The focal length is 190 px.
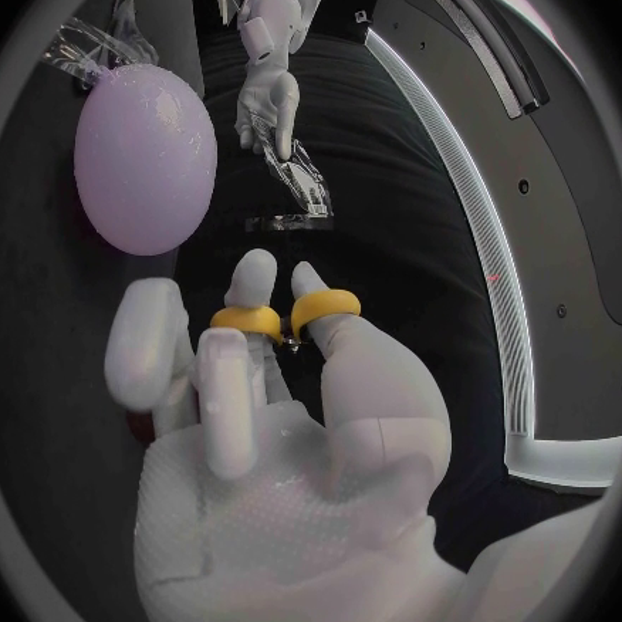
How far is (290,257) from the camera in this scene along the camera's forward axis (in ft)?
2.451

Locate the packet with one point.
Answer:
(294, 182)

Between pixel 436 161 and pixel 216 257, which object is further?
pixel 436 161

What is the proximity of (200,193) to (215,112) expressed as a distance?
1231mm

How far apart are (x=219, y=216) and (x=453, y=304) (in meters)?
1.255

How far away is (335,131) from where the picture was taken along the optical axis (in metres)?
0.978

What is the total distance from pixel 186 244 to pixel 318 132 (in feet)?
2.908

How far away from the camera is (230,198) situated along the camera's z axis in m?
0.763

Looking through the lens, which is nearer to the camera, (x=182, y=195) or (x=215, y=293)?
(x=182, y=195)

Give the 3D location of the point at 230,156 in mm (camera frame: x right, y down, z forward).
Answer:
(-404, -639, 810)

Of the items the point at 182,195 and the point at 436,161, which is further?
the point at 436,161

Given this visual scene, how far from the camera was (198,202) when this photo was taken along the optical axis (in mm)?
165

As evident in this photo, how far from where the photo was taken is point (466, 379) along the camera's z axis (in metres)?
0.839

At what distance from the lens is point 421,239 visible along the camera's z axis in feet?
3.090

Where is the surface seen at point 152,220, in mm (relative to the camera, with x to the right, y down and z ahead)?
(-147, -69, 134)

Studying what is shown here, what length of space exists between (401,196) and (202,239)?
3.472 feet

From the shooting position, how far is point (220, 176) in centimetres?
77.3

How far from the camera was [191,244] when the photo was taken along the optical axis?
0.687 meters
